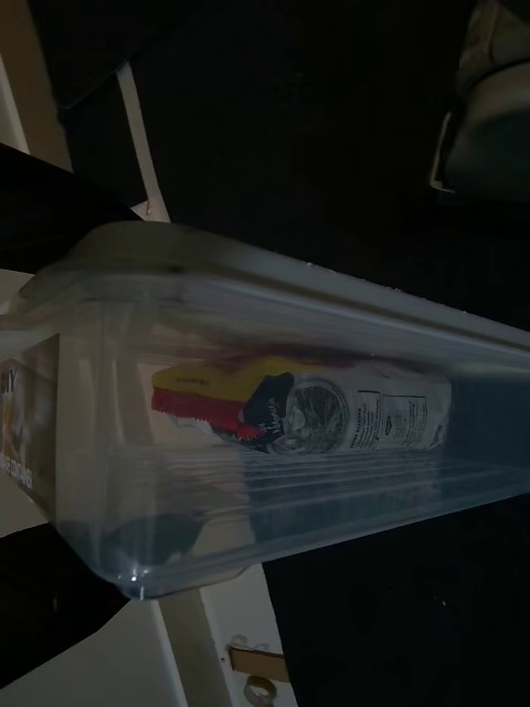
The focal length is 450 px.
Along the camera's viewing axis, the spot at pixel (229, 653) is 85.7 cm out.
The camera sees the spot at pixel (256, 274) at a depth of 7.9 cm.
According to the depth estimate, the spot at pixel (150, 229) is 6.8 cm from the camera.
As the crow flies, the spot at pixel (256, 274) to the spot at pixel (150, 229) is 2.0 cm.
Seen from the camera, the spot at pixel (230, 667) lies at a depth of 85.9 cm.
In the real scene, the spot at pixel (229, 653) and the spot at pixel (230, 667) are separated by 3.0 cm, point to point.
